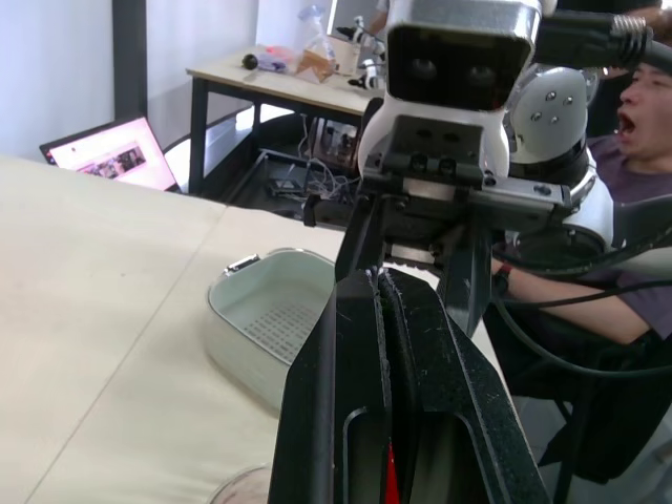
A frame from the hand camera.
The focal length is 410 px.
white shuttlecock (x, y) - No white shuttlecock in view
person visible - True
